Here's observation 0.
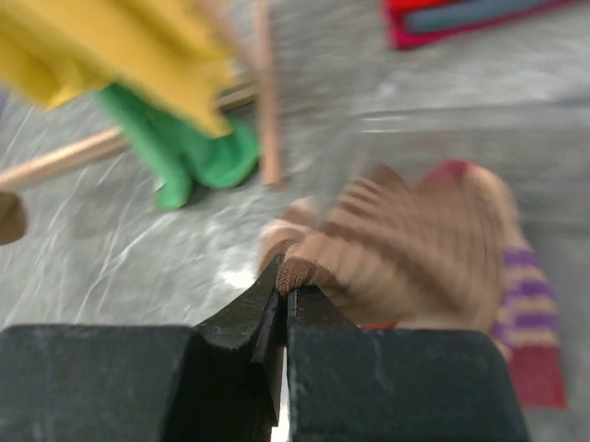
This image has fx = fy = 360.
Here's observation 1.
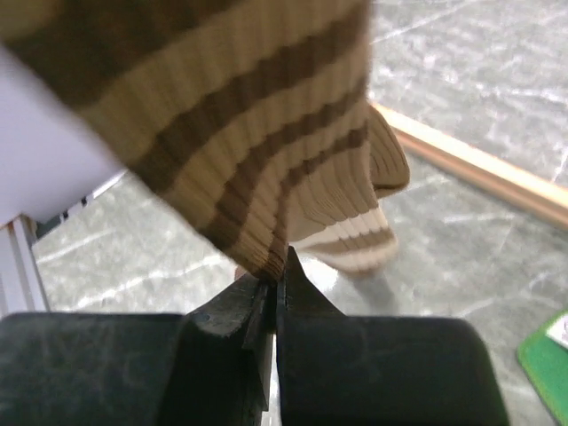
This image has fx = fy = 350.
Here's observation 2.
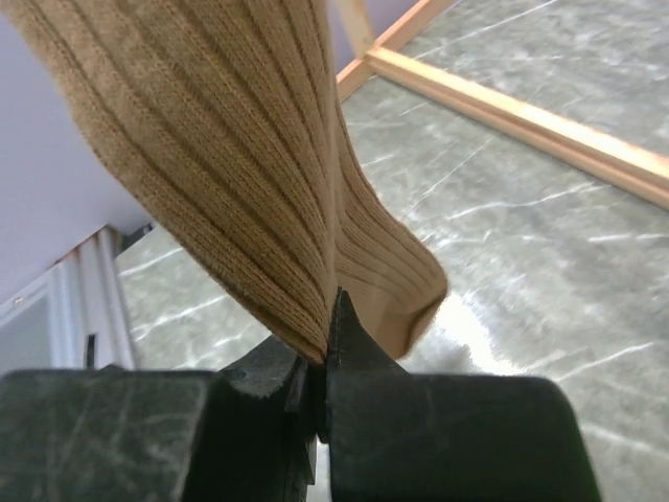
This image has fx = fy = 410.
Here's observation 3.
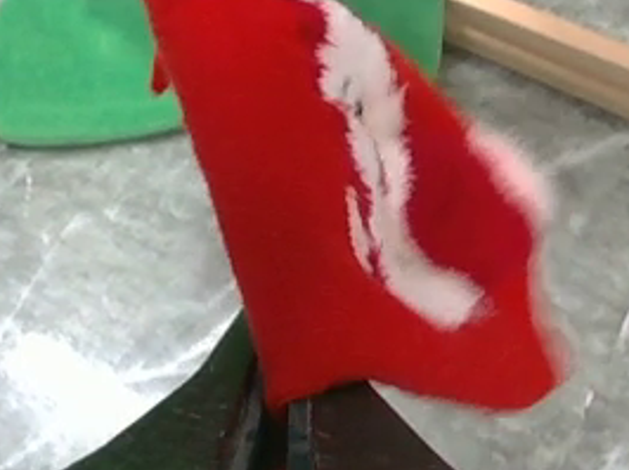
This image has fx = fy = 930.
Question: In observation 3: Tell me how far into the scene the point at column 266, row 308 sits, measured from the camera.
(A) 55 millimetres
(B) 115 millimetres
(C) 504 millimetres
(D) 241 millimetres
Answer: B

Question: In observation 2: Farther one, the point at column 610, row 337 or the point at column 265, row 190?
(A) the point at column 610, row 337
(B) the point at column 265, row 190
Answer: A

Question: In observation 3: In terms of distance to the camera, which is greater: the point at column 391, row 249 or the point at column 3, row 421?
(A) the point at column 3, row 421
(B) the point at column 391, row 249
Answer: A

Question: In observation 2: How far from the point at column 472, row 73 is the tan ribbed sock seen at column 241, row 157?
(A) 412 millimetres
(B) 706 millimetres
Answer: A

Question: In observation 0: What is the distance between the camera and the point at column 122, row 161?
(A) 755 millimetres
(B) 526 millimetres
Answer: B

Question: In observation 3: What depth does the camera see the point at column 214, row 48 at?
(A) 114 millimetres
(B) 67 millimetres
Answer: A

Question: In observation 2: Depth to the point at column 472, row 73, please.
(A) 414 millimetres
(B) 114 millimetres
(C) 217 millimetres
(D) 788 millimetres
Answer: A

